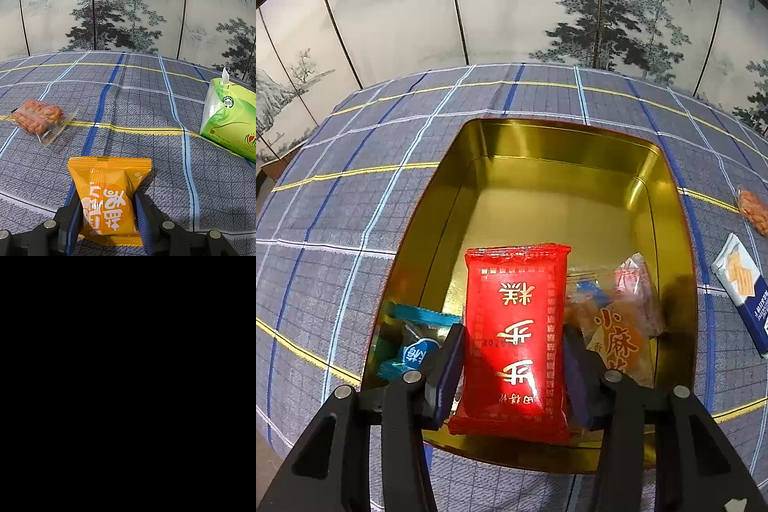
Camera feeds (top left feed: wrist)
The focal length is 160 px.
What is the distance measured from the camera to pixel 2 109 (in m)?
0.20

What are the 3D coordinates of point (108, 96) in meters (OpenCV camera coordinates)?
(-0.028, -0.045, 0.228)

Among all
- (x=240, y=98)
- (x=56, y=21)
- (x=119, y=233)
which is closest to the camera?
(x=119, y=233)

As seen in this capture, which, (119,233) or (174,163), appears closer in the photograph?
(119,233)

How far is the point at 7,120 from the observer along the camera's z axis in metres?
0.18

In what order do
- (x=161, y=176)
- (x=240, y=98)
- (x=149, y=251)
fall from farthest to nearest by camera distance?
(x=240, y=98) → (x=161, y=176) → (x=149, y=251)

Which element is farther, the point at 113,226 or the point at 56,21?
the point at 56,21

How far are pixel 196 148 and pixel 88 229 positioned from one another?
132 millimetres

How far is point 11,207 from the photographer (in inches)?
3.90

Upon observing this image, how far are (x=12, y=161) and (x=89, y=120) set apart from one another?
102mm

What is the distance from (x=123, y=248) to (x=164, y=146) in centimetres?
11.0

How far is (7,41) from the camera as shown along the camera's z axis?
0.77 metres

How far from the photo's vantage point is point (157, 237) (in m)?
0.06

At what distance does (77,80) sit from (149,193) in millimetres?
228

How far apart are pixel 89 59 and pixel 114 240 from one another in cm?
38.7

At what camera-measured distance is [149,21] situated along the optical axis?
2.462ft

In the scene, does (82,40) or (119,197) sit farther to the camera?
(82,40)

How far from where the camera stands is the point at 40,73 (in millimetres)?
310

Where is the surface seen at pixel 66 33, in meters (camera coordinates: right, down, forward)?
(-0.335, -0.577, 0.785)

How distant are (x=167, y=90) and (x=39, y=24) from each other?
962 mm

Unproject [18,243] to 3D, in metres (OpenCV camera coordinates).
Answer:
(-0.050, 0.053, 0.047)

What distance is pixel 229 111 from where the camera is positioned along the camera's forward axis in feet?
0.52

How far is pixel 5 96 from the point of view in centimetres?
23.4
